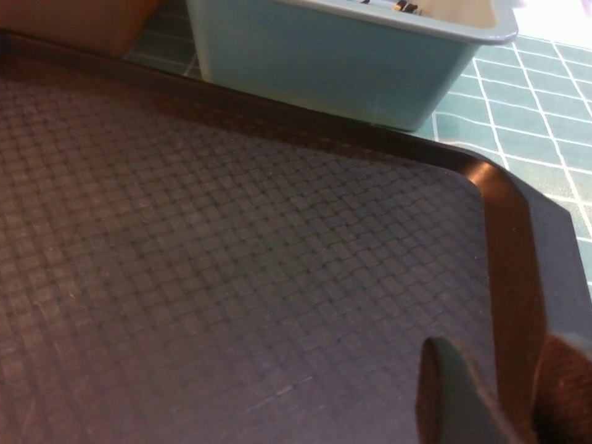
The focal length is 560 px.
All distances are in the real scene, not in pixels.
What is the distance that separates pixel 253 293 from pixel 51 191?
12.4 centimetres

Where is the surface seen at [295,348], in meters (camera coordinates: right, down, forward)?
(0.000, 0.057, 0.253)

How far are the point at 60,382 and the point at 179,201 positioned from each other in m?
0.121

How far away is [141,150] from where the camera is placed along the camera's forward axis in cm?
34.0

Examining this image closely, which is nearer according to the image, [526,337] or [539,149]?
[526,337]

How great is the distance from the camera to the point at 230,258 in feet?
0.940

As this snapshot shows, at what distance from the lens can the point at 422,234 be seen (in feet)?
1.070

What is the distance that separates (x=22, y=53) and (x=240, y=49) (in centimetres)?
15.4

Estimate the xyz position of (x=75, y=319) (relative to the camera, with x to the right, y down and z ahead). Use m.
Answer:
(-0.096, 0.043, 0.244)

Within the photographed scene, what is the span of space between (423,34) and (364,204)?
107 mm

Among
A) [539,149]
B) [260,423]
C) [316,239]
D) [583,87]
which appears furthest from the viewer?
[583,87]

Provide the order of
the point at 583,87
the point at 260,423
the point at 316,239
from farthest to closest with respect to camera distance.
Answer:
the point at 583,87, the point at 316,239, the point at 260,423

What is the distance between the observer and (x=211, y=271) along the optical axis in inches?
10.97

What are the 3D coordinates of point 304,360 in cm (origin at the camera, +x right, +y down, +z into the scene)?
(0.4, 6.2, 24.9)

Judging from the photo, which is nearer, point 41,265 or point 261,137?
point 41,265

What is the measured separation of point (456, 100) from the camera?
1.517ft

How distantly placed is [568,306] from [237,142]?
0.213 metres

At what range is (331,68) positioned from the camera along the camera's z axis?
0.372 meters

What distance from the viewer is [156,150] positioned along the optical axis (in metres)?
0.342

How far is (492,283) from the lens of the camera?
0.304 meters

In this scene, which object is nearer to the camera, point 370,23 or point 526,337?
point 526,337

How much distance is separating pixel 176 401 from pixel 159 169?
0.151m

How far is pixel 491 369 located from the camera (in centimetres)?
26.5
